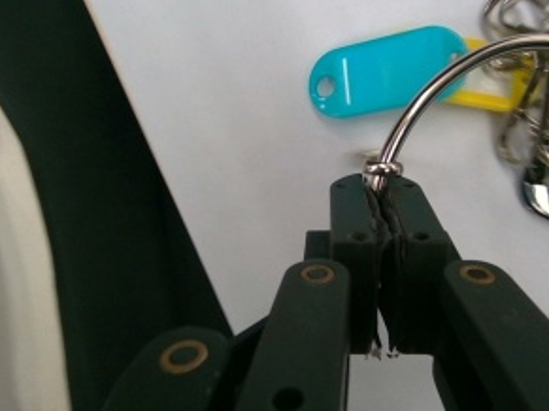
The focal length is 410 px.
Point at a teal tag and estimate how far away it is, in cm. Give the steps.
Location: (372, 74)
Endpoints: (380, 37), (396, 105)
Span in pixels = √((396 − 380)² + (105 − 37)²) = 70 px
Real span ≈ 2.2 cm
Depth = focal length × real span / span in pixels = 410 × 2.2 / 70 = 12.9 cm
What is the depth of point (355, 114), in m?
0.13
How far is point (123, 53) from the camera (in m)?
0.15
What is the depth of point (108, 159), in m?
0.22
